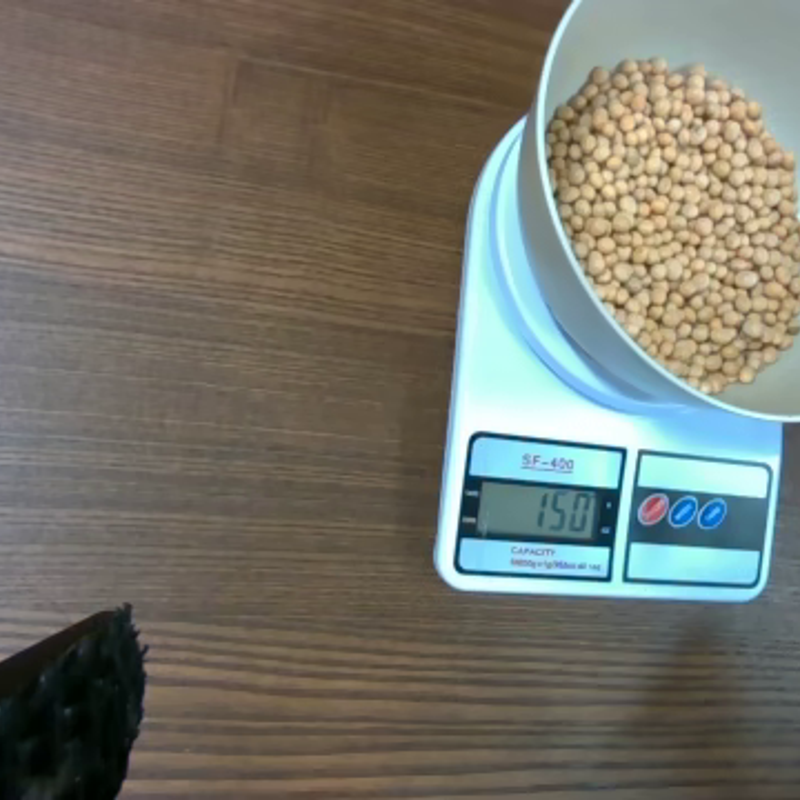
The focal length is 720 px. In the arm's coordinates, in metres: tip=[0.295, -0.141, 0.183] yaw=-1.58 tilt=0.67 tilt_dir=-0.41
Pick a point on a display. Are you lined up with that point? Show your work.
Display: pixel (538, 512)
Spot straight below the gripper: (344, 560)
Offset right in the image ≈ 0.073 m
Offset up in the image ≈ 0.019 m
Image right, in the arm's axes = (cos(yaw), sin(yaw)) = (cos(-1.58), sin(-1.58)) = (-0.009, -1.000)
Image up, in the arm's axes = (-sin(yaw), cos(yaw)) = (1.000, -0.009)
Move = offset right × image right + offset up × image up = 0.073 × (-0.009, -1.000) + 0.019 × (1.000, -0.009) = (0.018, -0.073) m
New position = tip + move = (0.295, -0.141) + (0.018, -0.073) = (0.313, -0.214) m
Length of the move = √(0.018² + (-0.073)²) = 0.075 m
Lined up (within 0.02 m)? 0.075 ≥ 0.02, so no
